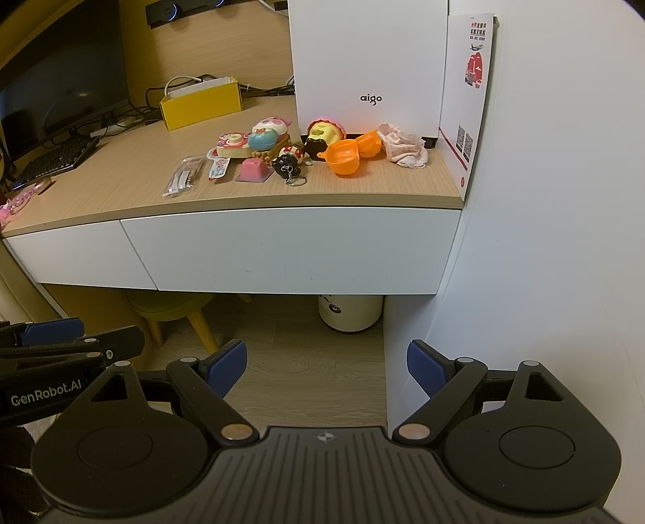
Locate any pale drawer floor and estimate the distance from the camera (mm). no pale drawer floor in this image
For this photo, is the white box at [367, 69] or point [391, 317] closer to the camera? white box at [367, 69]
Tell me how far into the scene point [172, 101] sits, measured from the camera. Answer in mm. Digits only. 529
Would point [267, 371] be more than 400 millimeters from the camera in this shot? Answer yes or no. yes
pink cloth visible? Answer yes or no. yes
